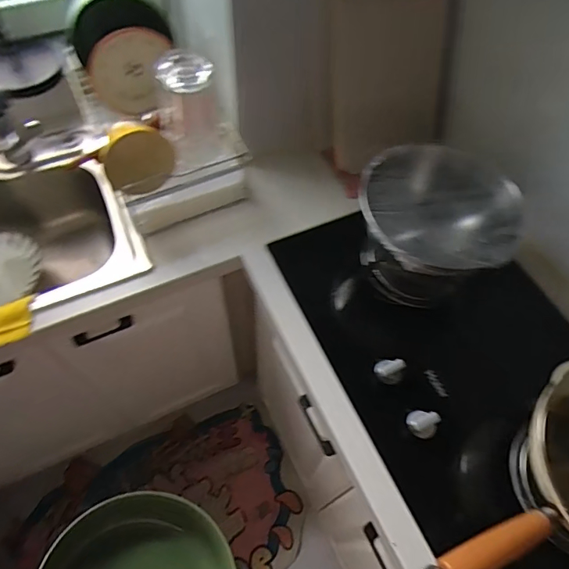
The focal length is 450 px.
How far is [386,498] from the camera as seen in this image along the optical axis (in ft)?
2.104

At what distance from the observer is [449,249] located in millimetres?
645

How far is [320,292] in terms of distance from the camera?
3.133ft

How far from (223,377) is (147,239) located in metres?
0.621

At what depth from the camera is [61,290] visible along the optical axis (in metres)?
0.788

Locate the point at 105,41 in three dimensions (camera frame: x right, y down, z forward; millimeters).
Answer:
(-337, -456, 843)

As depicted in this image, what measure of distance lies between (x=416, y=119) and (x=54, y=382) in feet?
2.955

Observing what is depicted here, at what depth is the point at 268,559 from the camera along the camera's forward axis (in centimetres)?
126.3

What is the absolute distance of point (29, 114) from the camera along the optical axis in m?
0.856

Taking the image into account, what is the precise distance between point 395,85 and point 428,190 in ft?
0.799

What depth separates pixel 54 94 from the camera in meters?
0.891

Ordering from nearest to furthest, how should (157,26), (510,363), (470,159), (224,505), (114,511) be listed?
(114,511)
(470,159)
(510,363)
(157,26)
(224,505)

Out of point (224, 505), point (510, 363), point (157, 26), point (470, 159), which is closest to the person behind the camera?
point (470, 159)

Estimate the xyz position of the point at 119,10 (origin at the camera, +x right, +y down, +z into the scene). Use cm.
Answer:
(-29.9, -49.6, 81.3)

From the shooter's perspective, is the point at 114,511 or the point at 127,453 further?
the point at 127,453

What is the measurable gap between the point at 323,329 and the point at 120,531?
599 mm

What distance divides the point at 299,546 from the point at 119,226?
1.018 metres

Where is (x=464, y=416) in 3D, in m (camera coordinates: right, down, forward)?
(0.317, 0.232, 0.790)

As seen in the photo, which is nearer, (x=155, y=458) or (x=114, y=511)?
(x=114, y=511)

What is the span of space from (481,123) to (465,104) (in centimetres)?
5.5

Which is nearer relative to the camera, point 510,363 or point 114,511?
point 114,511

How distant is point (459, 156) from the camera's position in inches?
26.92

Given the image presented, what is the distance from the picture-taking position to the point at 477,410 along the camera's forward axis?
78.6cm
